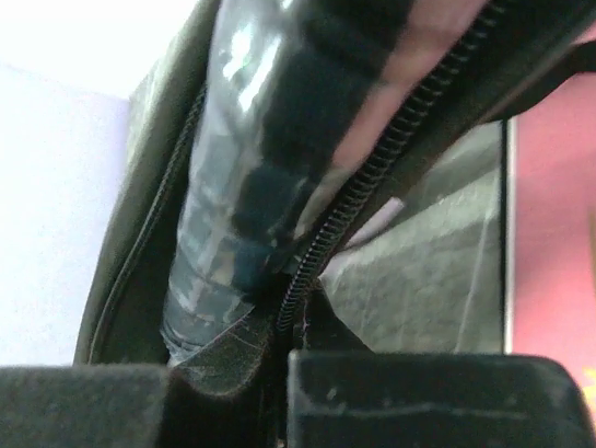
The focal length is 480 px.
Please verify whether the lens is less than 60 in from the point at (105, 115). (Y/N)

Y.

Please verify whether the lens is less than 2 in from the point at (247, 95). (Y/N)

N.

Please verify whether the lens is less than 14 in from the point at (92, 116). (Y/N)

N.

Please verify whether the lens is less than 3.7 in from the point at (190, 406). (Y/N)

Y.

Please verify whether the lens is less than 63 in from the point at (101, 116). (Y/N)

Y.

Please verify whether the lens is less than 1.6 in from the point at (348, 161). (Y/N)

N.

